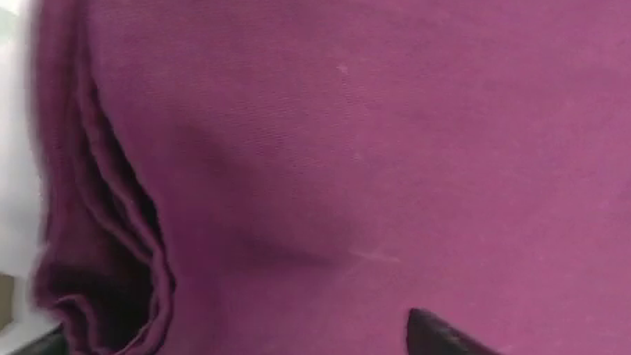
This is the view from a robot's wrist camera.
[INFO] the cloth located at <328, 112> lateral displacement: Right 21 mm.
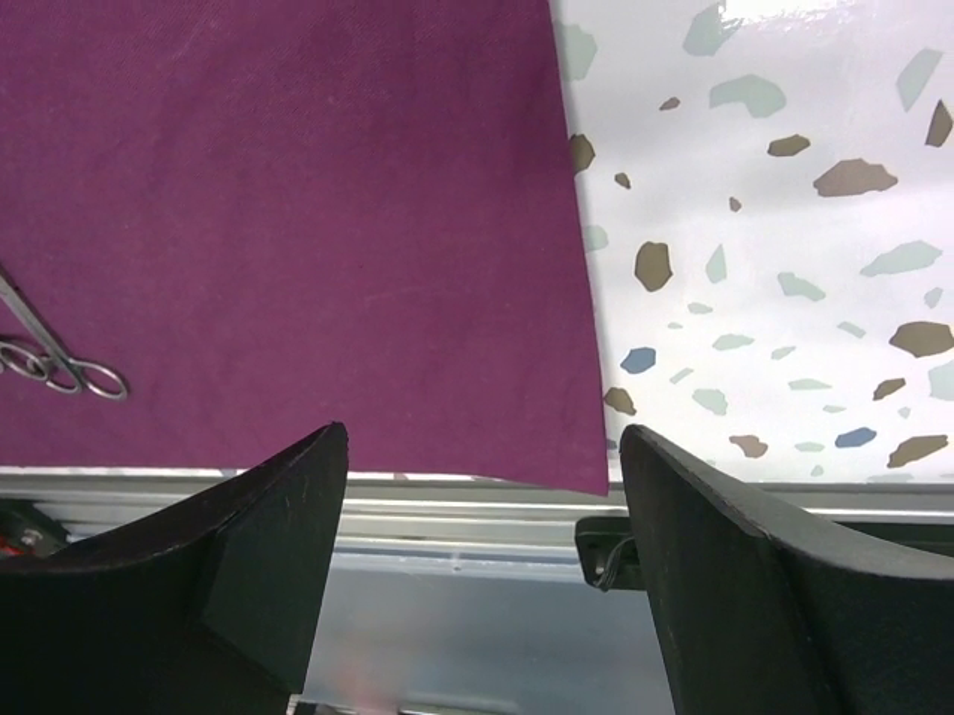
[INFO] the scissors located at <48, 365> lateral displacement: Left 221 mm.
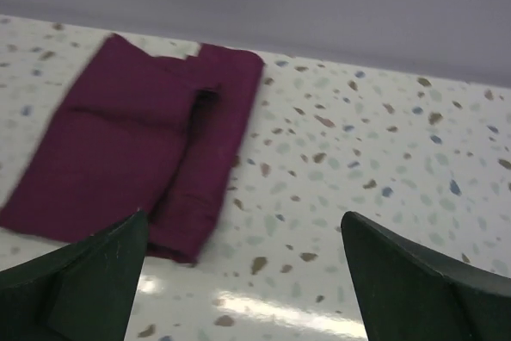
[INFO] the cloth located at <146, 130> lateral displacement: Left 127 mm.
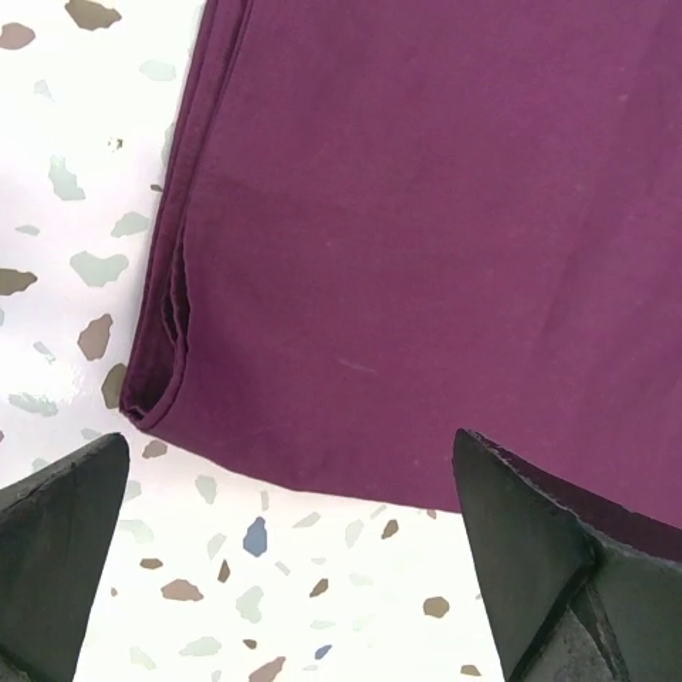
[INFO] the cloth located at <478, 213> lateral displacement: Right 87 mm.
